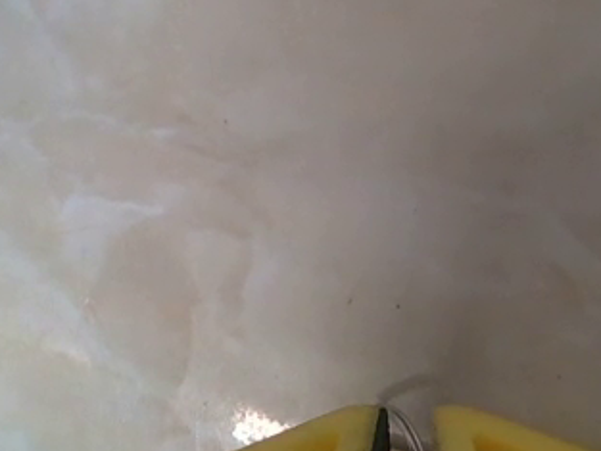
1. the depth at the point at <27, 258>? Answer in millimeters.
139 mm
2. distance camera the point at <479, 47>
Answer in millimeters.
93 mm
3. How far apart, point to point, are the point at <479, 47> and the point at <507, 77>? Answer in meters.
0.006 m
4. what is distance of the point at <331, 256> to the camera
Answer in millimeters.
108 mm
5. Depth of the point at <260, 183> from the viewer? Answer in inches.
4.4 in
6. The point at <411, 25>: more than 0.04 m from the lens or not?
yep
